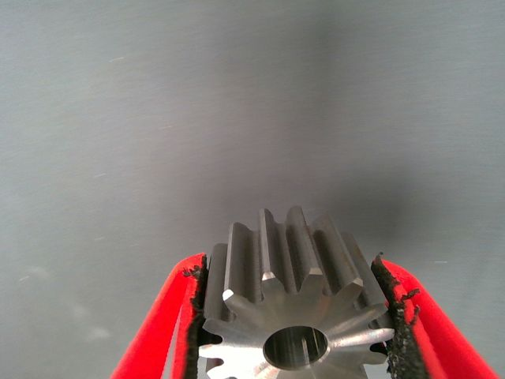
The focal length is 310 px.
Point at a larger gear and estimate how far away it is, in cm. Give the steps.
Pixel: (295, 308)
Edge pixels: (207, 292), (381, 292)
Size in the image = 381 - 207 = 174 px
True size ~ 4.2 cm
Distance = focal length * true size / size in the image = 310 * 4.2 / 174 = 7.5 cm
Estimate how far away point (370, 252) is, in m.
0.152
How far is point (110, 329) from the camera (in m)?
0.200
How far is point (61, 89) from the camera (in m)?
0.132
